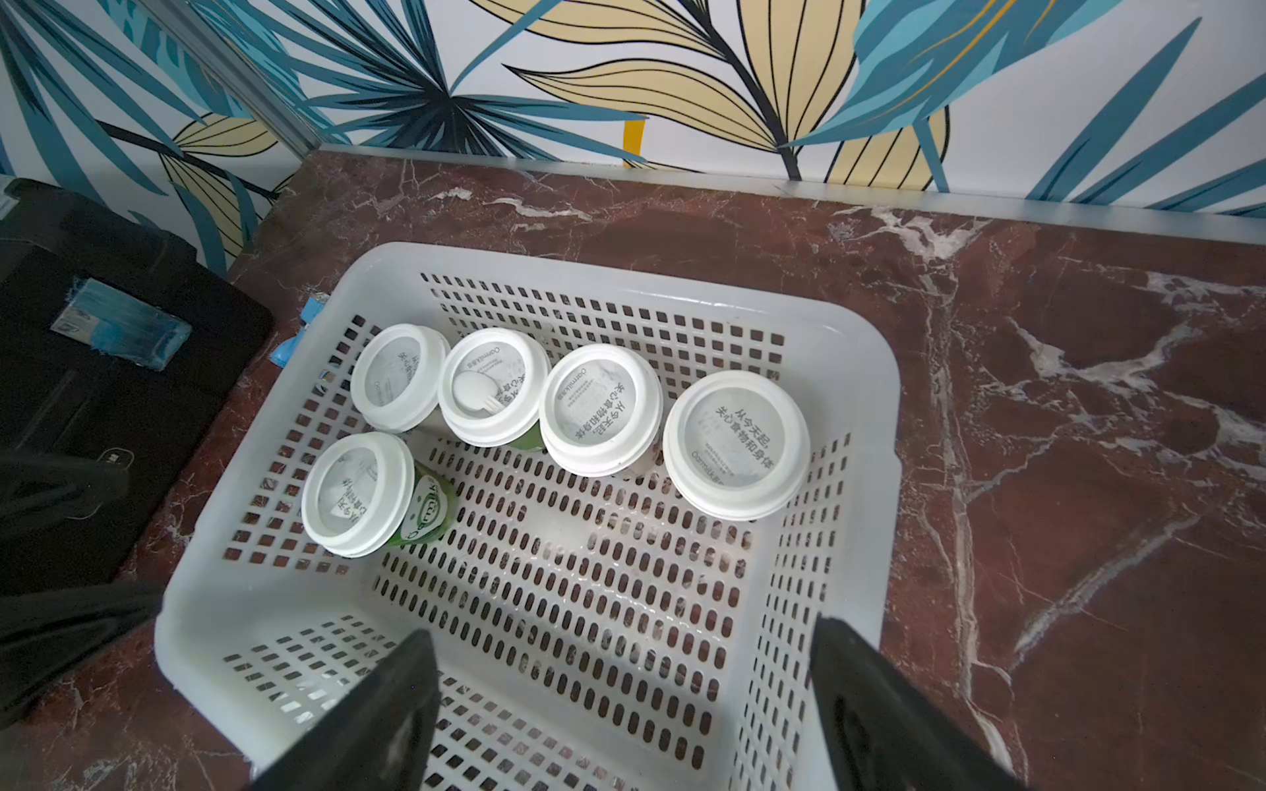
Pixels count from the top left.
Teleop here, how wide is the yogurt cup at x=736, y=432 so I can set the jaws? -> 2.7 inches
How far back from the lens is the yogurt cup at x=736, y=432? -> 8.8 inches
